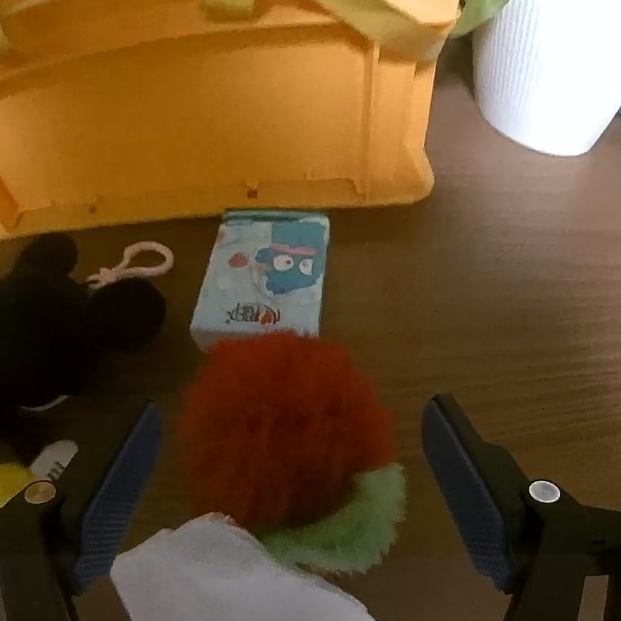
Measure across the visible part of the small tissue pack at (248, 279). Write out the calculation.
Real size ≈ 5.2 cm
Edge pixels: (204, 277), (323, 283)
Size in pixels = √((323 − 204)² + (283 − 277)²) = 119 px
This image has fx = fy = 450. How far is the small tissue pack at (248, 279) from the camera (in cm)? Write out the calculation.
Depth = focal length × real size / size in pixels = 450 × 5.2 / 119 = 19.7 cm
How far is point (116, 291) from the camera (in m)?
0.187
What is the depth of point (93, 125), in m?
0.199
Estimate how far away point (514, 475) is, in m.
0.076
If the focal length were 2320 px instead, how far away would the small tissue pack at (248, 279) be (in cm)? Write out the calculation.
Depth = focal length × real size / size in pixels = 2320 × 5.2 / 119 = 101.4 cm
